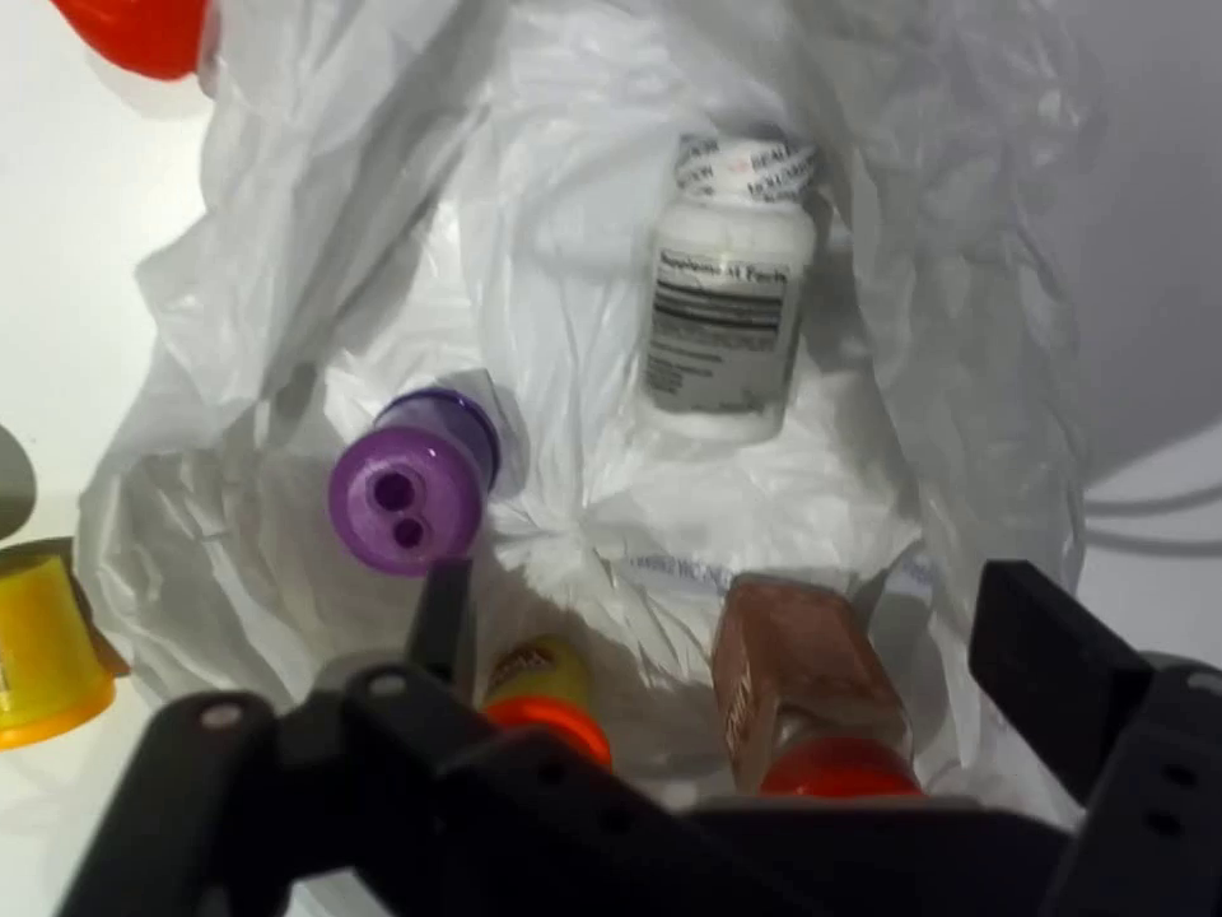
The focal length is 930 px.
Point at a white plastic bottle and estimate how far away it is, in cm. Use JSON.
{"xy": [737, 233], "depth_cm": 25.2}
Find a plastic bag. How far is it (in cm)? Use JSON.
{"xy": [443, 131], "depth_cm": 27.3}
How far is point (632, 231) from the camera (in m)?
0.294
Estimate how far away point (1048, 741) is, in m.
0.136
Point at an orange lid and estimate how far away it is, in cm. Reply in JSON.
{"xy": [834, 766], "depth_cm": 24.2}
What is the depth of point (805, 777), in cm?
24.5
